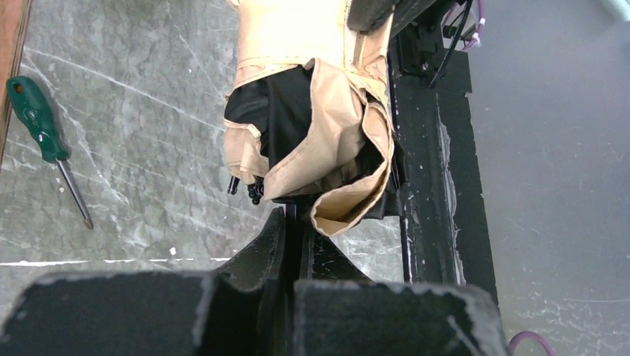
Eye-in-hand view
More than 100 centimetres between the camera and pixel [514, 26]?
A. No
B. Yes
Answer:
A.
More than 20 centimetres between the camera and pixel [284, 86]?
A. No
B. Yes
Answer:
A.
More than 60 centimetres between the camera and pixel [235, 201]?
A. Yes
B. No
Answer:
B.
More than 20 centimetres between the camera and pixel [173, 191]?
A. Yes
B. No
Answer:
A.
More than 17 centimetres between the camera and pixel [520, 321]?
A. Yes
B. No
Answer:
A.
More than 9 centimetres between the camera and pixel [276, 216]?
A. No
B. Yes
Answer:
B.
